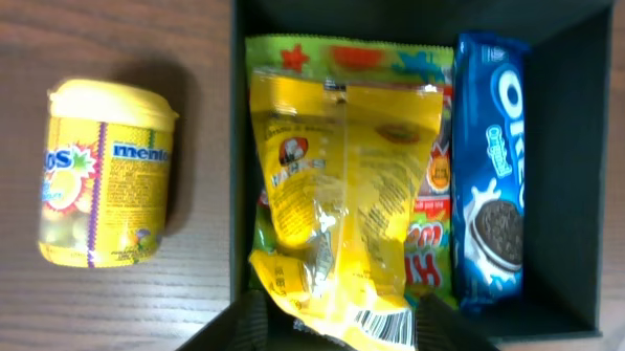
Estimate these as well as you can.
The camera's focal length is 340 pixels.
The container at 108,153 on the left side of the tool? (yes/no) yes
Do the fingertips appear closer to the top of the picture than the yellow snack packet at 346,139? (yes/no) no
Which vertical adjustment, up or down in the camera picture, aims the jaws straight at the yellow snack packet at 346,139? up
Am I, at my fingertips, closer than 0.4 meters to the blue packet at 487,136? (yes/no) yes
